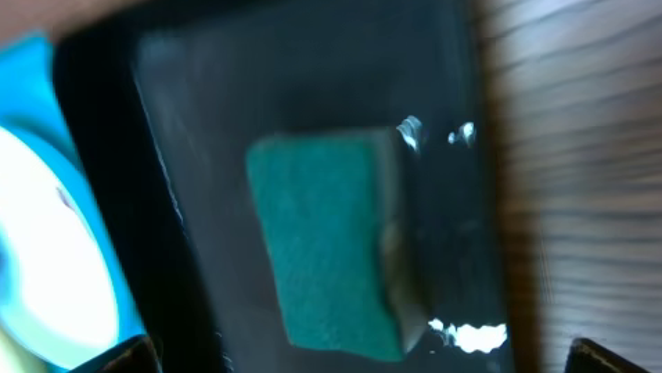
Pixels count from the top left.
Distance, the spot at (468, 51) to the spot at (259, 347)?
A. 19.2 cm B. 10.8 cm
A

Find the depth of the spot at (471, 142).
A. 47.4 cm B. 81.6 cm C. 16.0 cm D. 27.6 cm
C

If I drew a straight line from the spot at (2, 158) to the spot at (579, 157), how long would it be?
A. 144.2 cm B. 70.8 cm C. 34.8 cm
C

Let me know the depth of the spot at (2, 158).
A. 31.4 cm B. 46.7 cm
A

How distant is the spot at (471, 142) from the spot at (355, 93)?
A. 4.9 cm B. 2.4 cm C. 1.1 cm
A

